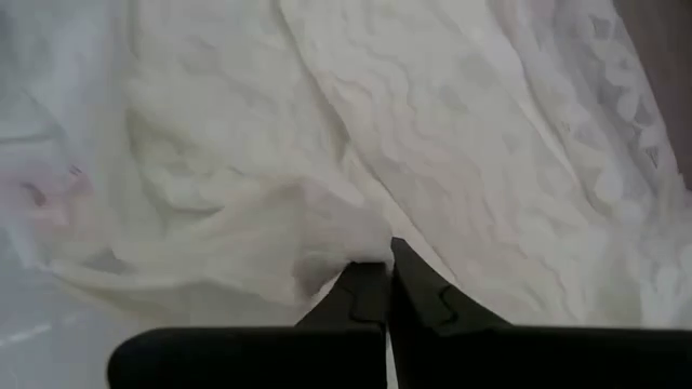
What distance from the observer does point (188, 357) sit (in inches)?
1.39

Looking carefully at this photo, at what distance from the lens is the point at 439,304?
0.066 m

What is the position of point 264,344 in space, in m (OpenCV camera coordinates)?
(-0.008, 0.015, 0.035)

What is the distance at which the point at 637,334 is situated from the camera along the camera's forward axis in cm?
3.5

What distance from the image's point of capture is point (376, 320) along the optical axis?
60mm

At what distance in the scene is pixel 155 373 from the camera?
0.119 feet

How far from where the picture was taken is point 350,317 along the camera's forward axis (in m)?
0.061

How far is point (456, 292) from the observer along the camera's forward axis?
71 mm

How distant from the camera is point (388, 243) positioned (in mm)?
100

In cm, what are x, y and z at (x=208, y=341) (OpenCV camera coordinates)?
(-1.4, 1.5, 3.5)

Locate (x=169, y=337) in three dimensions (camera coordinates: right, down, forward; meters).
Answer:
(-0.018, 0.014, 0.035)

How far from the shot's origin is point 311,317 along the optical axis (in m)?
0.061
